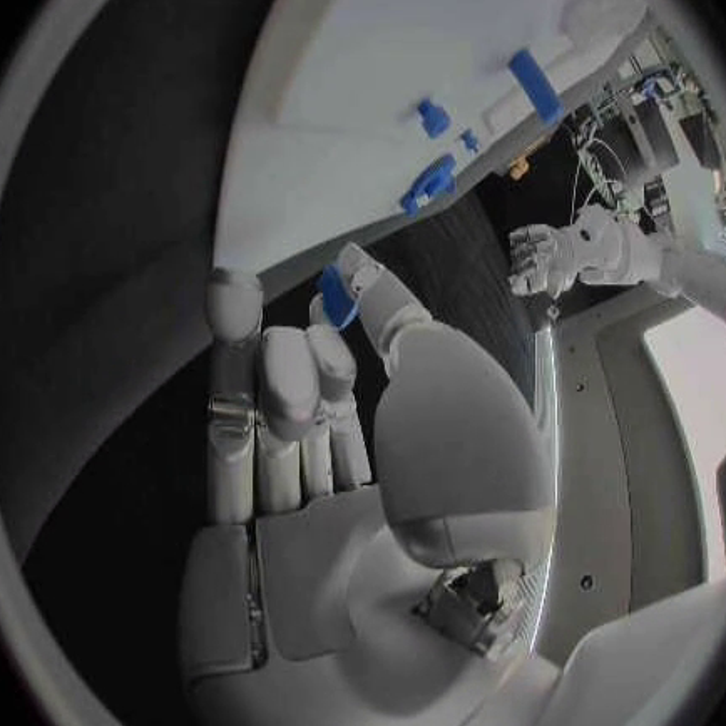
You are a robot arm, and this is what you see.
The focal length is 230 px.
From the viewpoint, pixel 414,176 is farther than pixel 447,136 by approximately 51 millimeters.
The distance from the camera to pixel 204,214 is 80 millimeters.
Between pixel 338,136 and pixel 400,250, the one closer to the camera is pixel 338,136.
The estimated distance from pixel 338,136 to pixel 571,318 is 2992 millimeters.
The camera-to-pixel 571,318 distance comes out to 1873 millimeters.
